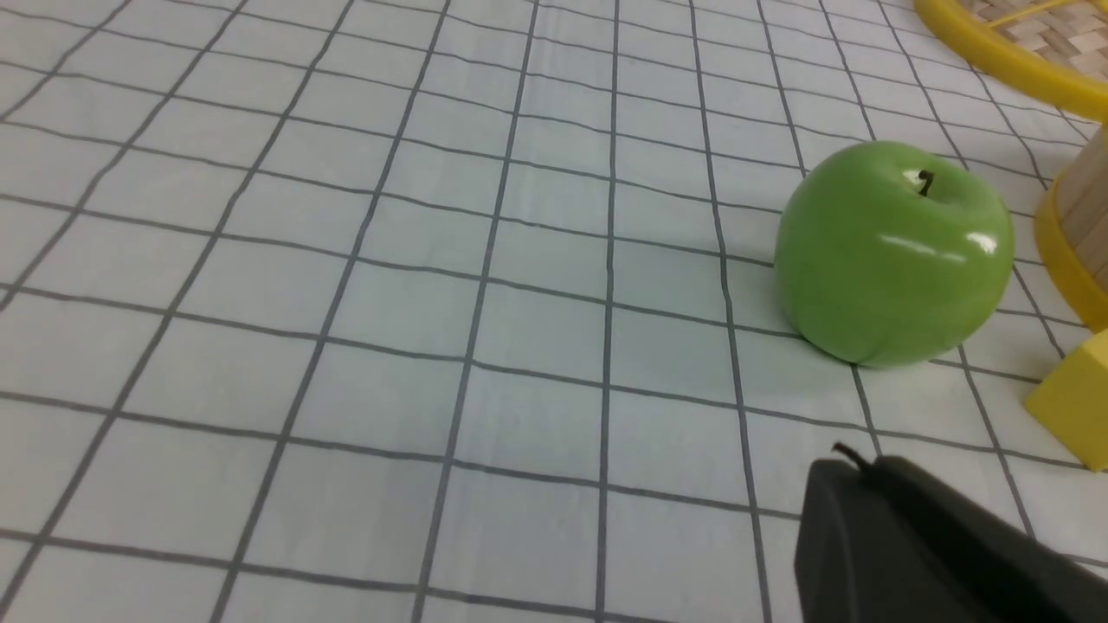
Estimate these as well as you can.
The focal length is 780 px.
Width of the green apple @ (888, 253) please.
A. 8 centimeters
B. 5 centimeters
A
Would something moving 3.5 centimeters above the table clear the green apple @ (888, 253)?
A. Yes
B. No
B
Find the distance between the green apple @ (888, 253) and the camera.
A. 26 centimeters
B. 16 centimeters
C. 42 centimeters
A
